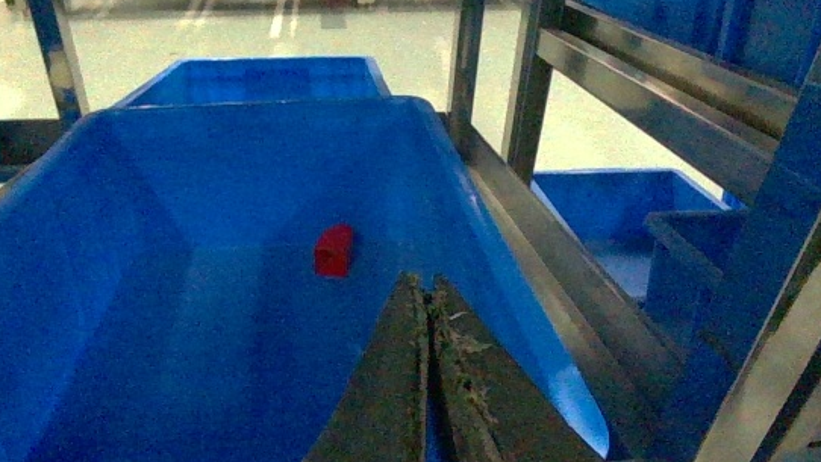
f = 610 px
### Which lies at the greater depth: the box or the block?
block

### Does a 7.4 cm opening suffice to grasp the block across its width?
Yes

